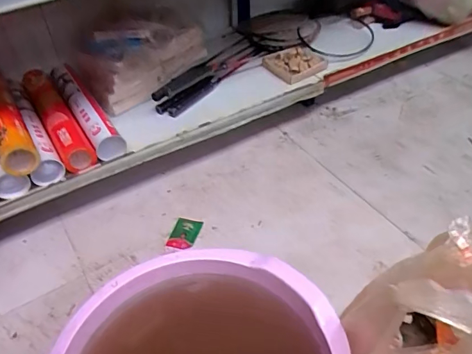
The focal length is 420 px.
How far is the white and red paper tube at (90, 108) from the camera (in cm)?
93.5
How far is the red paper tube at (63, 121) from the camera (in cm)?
93.9
